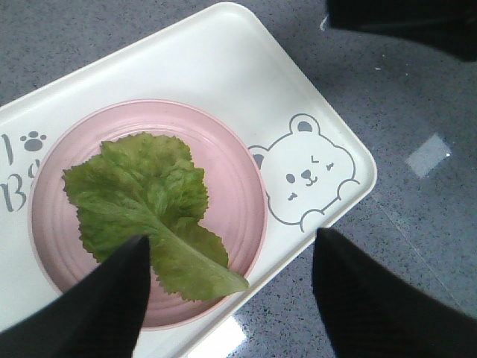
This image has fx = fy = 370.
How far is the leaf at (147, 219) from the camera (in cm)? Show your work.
Real span ≈ 14.1 cm
Opposite edges: (117, 141), (176, 292)
Span in pixels = √((176 - 117)² + (292 - 141)²) = 162 px
Depth = focal length · real span / span in pixels = 370 · 14.1 / 162 = 32.2 cm
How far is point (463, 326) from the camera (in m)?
0.067
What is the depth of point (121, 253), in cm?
9.9
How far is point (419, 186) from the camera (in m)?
0.417
